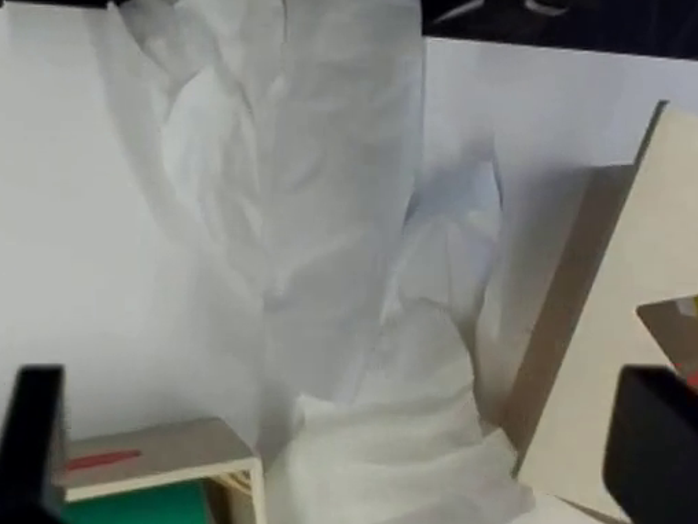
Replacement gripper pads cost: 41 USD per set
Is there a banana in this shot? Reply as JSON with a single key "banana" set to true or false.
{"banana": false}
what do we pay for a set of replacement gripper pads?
A set of replacement gripper pads costs 41 USD.
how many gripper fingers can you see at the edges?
two
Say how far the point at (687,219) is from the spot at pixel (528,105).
roughly 5.3 inches
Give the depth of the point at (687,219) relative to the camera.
roughly 13.8 inches
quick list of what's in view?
crumpled white paper or tissue, pale boards or boxes, dark gripper fingers
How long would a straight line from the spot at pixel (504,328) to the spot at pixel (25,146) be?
roughly 8.9 inches
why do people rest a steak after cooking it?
Resting lets the juices settle back into the meat so fewer run out when it's cut.
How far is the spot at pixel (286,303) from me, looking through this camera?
roughly 16.0 inches
